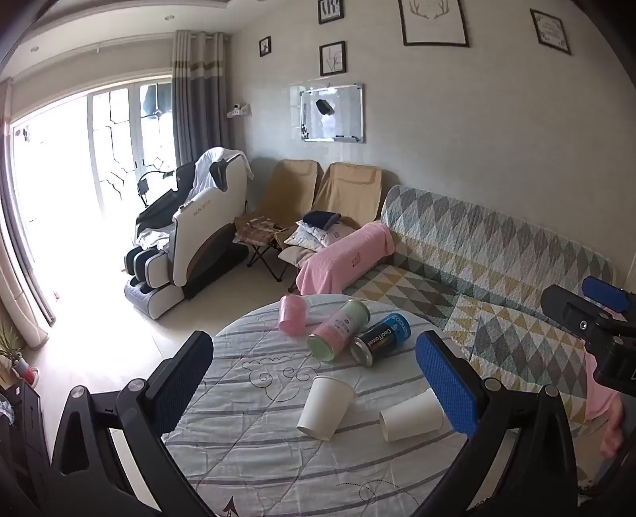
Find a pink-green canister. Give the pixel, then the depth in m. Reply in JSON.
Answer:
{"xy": [338, 336], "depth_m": 0.419}

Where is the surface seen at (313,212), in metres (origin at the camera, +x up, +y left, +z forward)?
(0.327, -0.011, 1.619)

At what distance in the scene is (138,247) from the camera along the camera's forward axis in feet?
5.182

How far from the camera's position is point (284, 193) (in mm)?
2051

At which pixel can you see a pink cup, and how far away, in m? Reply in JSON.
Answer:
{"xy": [293, 313], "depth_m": 0.483}

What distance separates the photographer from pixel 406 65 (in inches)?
41.47

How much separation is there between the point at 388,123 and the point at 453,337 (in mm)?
1276

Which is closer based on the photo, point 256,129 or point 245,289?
point 245,289

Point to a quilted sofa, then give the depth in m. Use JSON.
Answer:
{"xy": [496, 278], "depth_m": 0.995}

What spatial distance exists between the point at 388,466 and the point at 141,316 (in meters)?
1.909

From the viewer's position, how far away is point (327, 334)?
1.365 feet

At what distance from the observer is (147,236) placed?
5.354ft

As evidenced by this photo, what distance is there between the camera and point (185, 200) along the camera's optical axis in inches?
78.20

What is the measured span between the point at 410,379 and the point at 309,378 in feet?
0.603

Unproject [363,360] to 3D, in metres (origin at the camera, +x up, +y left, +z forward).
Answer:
(-0.176, -0.092, 0.408)

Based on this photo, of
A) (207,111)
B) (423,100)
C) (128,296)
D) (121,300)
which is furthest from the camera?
(207,111)

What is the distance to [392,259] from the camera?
54.74 inches

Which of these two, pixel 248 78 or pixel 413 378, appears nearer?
pixel 413 378

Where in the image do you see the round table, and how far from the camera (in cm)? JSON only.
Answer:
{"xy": [247, 445], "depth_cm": 28.1}

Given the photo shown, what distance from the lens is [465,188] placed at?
1.165 metres

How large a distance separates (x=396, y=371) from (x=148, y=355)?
1.489 m
